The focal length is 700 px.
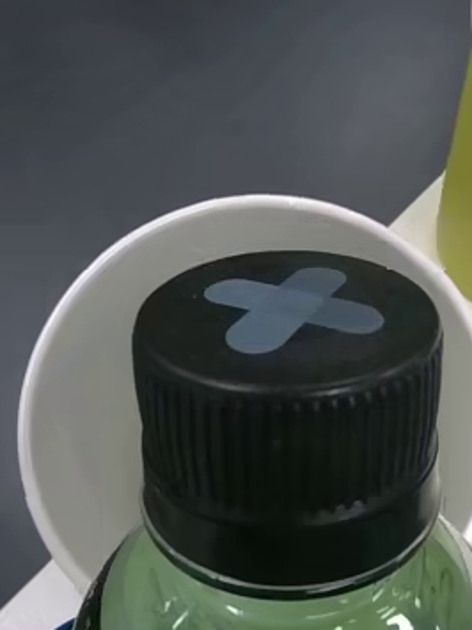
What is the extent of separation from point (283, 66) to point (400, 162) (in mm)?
348

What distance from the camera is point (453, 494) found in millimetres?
302

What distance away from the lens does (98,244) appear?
1.476 metres

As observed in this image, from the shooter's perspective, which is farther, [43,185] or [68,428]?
[43,185]

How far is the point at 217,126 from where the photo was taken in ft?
5.141

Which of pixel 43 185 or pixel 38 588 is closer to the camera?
pixel 38 588

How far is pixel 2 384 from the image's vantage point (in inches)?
54.00

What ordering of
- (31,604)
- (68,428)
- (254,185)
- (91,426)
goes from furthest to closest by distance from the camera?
(254,185)
(31,604)
(91,426)
(68,428)

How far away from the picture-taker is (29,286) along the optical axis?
1446 mm

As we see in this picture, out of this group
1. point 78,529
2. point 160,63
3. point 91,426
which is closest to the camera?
point 78,529

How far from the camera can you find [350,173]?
1.515 meters

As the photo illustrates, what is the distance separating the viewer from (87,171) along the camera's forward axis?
1.541m

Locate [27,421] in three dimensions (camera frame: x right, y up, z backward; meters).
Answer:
(-0.088, -0.046, -0.301)

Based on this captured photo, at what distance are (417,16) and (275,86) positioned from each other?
384mm

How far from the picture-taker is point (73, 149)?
5.122 ft

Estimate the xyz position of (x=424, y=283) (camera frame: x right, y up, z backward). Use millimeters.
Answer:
(86, 14, -315)

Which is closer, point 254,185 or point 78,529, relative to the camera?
point 78,529

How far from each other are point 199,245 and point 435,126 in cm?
133.2

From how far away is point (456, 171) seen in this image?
18.29 inches

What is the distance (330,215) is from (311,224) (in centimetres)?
1.3

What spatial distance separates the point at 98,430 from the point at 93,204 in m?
1.194

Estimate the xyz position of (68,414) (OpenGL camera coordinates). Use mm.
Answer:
(-79, -48, -337)

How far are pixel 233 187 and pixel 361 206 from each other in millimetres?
273
